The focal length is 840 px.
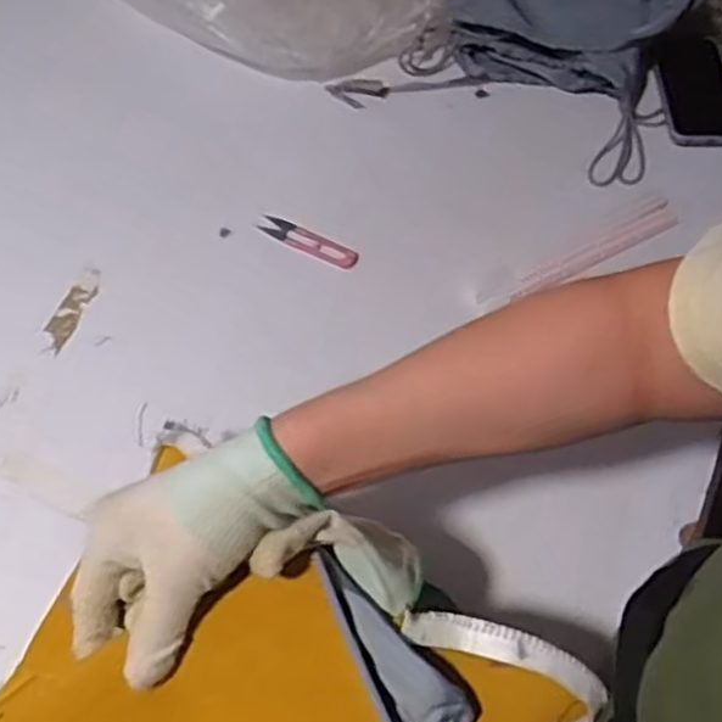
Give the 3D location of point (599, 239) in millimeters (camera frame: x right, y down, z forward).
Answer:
(231, -118, 796)

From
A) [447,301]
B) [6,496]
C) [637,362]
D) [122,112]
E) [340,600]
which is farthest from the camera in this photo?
[122,112]

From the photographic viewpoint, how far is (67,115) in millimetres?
839

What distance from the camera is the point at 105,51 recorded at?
2.840ft

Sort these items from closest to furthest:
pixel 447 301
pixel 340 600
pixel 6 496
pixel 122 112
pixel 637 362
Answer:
pixel 637 362
pixel 340 600
pixel 6 496
pixel 447 301
pixel 122 112

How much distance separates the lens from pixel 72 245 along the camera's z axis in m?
0.791

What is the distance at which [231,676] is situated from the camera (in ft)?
1.353

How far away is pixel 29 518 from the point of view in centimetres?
67.7

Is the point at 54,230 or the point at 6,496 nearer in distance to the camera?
the point at 6,496

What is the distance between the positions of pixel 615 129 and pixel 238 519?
0.658 metres

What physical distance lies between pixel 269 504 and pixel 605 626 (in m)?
0.350

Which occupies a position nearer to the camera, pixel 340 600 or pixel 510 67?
pixel 340 600

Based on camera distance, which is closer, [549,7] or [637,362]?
[637,362]

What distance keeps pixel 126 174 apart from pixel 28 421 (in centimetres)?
25.9

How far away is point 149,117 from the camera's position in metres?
0.852

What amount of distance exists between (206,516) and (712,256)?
26.1 centimetres

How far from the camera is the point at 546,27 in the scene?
804 millimetres

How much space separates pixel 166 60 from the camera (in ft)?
2.911

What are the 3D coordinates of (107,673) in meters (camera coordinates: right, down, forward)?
(-0.119, 0.148, 0.408)

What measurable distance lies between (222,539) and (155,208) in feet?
1.637

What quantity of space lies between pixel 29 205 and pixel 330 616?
553 mm

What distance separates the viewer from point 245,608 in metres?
0.420

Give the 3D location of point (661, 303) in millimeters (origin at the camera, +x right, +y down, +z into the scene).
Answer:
(145, -28, 395)
